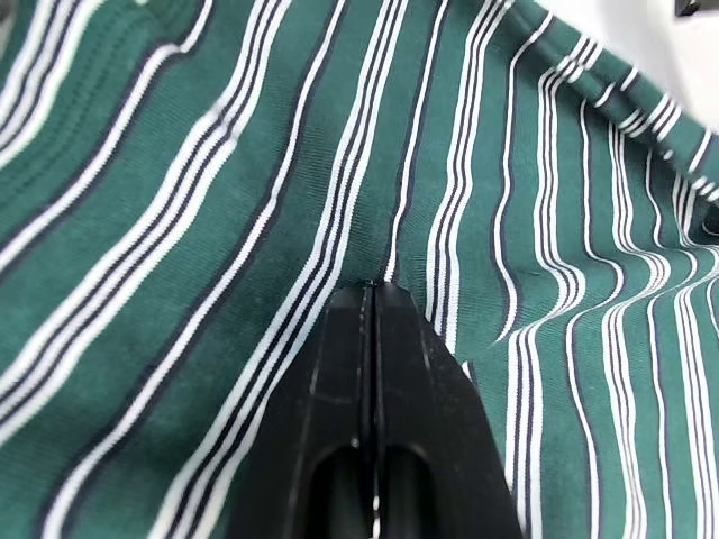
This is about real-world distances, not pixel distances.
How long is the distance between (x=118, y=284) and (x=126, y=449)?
3.4 cm

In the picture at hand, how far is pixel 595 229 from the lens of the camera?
13.9cm

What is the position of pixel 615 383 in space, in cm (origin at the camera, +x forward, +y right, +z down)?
(11.8, 8.8, 3.4)

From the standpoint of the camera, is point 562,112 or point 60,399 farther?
point 562,112

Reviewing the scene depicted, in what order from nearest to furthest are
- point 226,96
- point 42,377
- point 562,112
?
point 42,377, point 226,96, point 562,112

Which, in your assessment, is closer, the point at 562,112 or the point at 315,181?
the point at 315,181

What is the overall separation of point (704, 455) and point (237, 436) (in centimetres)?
16.9

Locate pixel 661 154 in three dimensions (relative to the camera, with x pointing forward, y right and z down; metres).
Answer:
(0.151, 0.134, -0.058)

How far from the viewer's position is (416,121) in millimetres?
118

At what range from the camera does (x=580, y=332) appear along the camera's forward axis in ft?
0.380

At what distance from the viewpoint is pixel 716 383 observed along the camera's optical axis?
0.132 meters

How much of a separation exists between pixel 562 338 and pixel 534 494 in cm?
4.8

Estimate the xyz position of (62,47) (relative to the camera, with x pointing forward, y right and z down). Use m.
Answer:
(0.080, -0.071, -0.057)

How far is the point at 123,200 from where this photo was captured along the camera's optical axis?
3.06 inches

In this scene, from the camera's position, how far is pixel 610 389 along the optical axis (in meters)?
0.117

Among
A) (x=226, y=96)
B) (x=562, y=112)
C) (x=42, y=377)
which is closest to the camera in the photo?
(x=42, y=377)

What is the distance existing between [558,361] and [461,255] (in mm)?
47

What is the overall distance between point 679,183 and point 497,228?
11.3 cm

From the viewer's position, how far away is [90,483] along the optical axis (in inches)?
2.60

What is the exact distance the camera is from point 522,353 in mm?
105

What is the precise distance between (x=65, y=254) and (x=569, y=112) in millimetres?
184

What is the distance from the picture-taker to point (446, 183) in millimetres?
115

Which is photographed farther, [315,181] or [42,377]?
[315,181]
